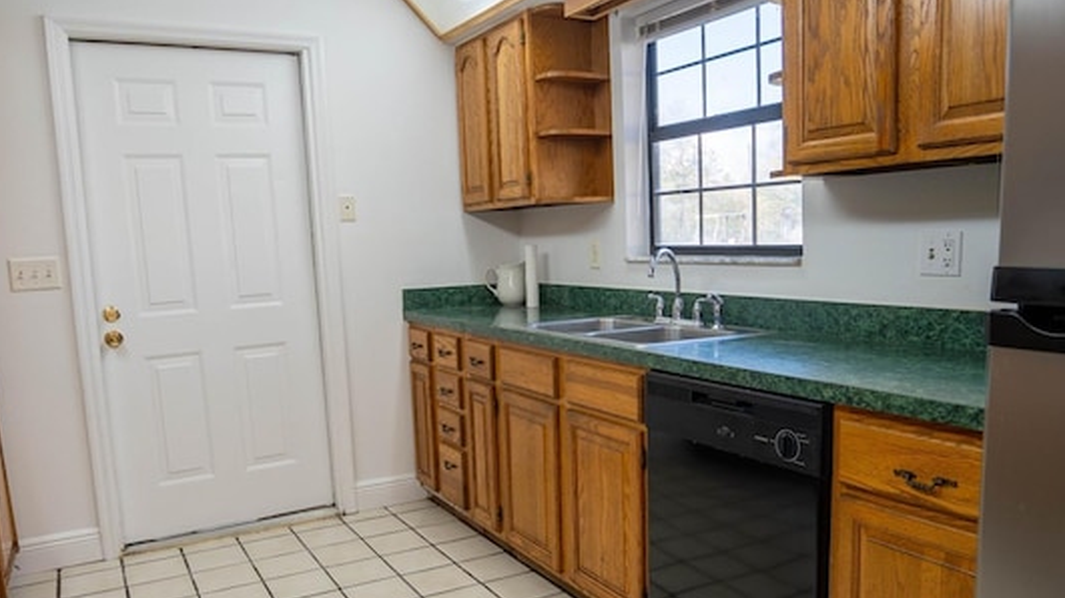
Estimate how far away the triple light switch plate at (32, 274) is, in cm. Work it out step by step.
Edge pixels: (8, 275), (62, 272)
Real size ≈ 20.2 cm
Apparent size = sqrt((62 - 8)^2 + (275 - 272)^2) = 54 px
Focal length ≈ 810 px
Depth = focal length * real size / apparent size = 810 * 20.2 / 54 = 303.0 cm
